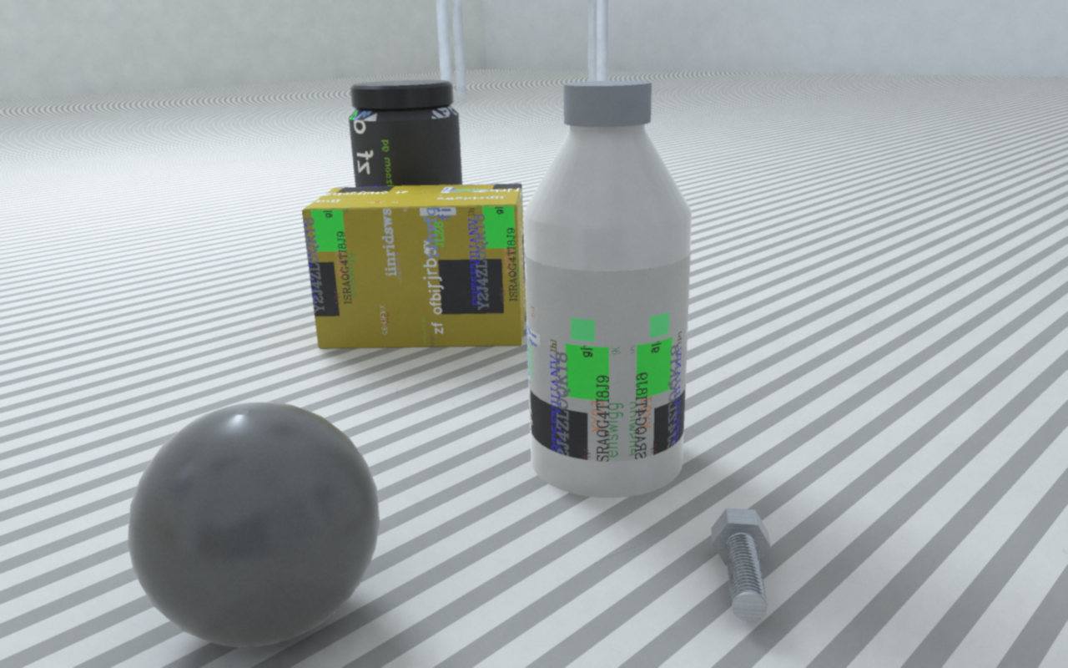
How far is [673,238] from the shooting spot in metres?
0.283

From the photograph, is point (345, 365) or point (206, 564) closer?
point (206, 564)

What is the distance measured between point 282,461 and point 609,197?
133 mm

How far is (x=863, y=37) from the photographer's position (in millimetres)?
2815

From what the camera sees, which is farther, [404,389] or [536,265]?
[404,389]

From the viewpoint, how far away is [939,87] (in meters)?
2.188

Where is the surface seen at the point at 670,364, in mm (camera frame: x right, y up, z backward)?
(48, -11, -298)

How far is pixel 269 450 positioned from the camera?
8.43 inches

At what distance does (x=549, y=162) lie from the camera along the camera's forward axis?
110.6cm

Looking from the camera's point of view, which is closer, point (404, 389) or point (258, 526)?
point (258, 526)

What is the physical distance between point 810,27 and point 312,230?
290.3 centimetres

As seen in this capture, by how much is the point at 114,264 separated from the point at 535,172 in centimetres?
51.9

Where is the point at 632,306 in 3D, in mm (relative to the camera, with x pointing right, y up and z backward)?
(33, 9, -283)

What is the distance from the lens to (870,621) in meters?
0.240

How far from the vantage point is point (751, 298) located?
528 mm

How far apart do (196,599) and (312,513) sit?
0.111 ft

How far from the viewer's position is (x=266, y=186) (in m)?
0.983
